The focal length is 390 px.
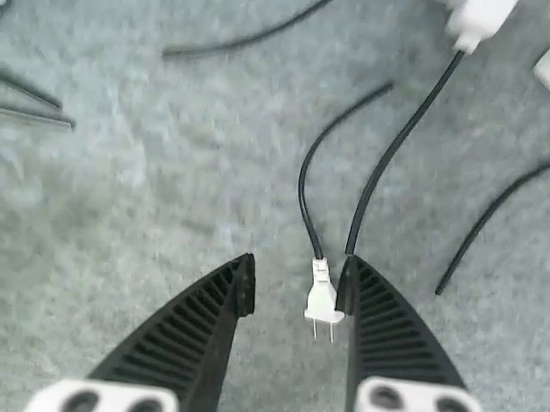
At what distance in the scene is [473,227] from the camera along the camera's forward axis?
24.1cm

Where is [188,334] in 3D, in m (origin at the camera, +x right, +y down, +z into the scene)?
(-0.022, 0.030, 0.091)

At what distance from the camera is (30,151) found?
8.76 inches

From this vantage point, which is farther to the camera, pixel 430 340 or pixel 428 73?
pixel 428 73

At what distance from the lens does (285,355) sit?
264mm

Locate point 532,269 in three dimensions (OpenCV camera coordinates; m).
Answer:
(0.160, 0.040, 0.251)

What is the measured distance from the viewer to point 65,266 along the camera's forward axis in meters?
0.242

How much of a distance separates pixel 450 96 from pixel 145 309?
8.93 inches

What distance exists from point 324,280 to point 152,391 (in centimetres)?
17.7

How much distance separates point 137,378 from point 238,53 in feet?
0.591

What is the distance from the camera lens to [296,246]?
0.243 meters

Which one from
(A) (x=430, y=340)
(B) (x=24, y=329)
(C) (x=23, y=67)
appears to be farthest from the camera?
(B) (x=24, y=329)

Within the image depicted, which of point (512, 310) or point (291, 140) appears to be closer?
point (291, 140)

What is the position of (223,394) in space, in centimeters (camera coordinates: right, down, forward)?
(-4.2, 13.1, 27.1)

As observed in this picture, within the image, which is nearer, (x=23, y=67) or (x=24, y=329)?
(x=23, y=67)

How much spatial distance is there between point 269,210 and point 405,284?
0.101m

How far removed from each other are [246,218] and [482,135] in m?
0.147

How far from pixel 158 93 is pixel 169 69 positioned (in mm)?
15

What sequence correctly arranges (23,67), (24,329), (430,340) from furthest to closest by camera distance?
(24,329)
(23,67)
(430,340)

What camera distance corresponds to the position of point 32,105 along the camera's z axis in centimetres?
21.7

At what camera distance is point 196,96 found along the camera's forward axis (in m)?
0.217

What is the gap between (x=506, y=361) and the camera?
27.1 cm

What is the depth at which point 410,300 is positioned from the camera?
255mm
